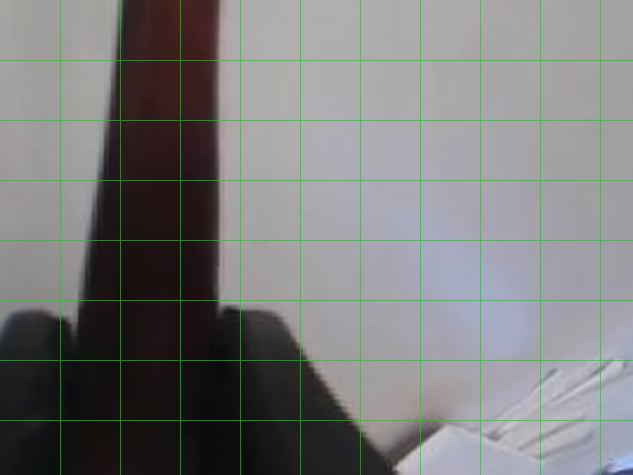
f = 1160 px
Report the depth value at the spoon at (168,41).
Depth: 0.098 m.
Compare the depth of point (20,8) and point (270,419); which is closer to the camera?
Looks like point (270,419).
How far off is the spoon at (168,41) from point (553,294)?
0.413 m or so.
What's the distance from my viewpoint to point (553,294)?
0.495 m, roughly.
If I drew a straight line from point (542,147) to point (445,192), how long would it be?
About 0.039 m.
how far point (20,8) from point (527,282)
Around 0.283 m, point to point.
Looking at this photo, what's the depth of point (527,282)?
It's roughly 0.474 m from the lens.
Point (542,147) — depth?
Somewhere near 0.405 m.
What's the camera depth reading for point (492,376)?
Point (492,376) sits about 0.520 m away.
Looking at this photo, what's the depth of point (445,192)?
I'd estimate 0.392 m.
